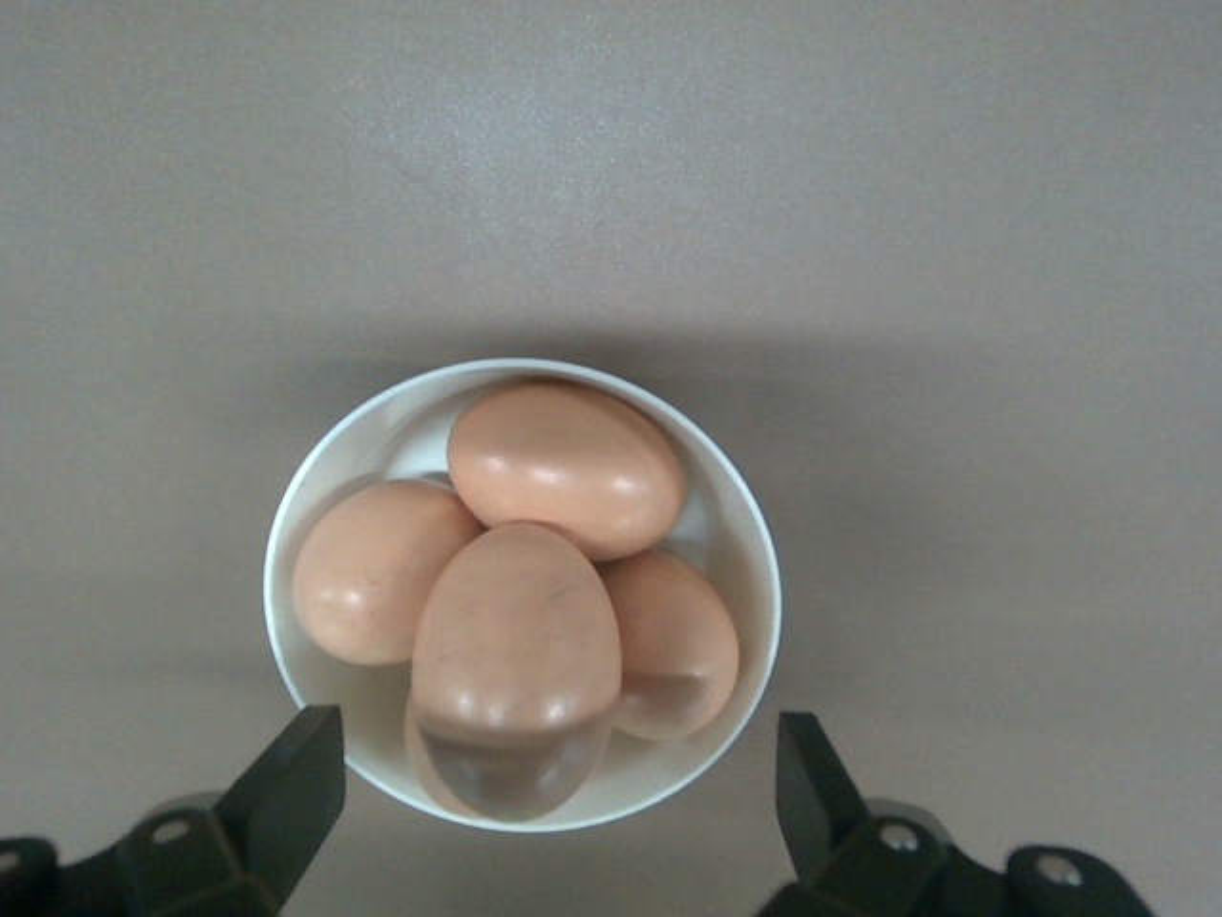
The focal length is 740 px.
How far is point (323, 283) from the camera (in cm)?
19.4
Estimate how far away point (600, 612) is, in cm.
15.3
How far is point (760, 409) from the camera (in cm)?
20.1
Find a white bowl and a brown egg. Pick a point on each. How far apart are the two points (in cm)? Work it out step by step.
White bowl: pixel (392, 438), depth ≈ 18.1 cm
Brown egg: pixel (558, 453), depth ≈ 16.0 cm
Difference in the image plane ≈ 4.2 cm
Depth difference = 18.1 − 16.0 = 2.1 cm
Straight-line distance = √(difference in the image plane² + depth difference²) = √(4.2² + 2.1²) = 4.7 cm
